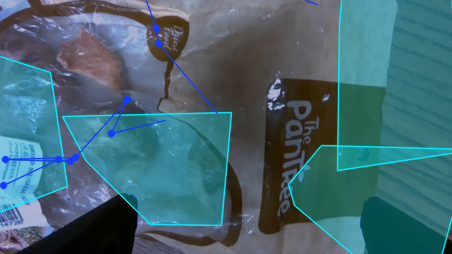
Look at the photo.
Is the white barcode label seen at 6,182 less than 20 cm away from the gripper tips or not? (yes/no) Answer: yes
